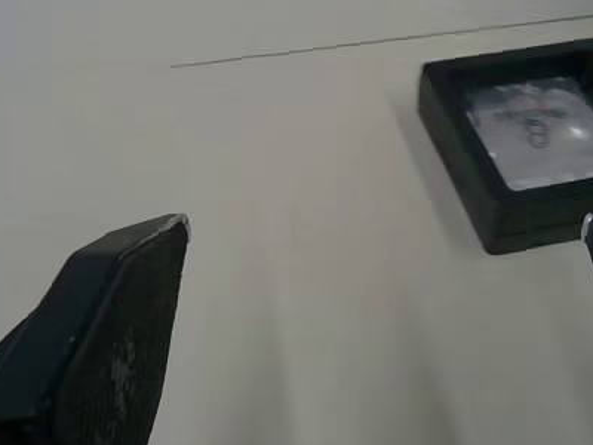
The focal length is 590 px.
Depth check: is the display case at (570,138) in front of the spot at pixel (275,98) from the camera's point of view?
Yes.
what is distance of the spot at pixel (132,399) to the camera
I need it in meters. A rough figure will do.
The camera is 0.08 meters from the spot at pixel (132,399).
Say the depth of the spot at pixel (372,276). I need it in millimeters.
Looks like 170 millimeters.
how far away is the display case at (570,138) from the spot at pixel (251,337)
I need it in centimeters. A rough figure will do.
Just about 12 centimeters.
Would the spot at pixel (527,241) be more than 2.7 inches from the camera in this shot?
Yes.
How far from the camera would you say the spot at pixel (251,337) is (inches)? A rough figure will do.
The depth is 6 inches.
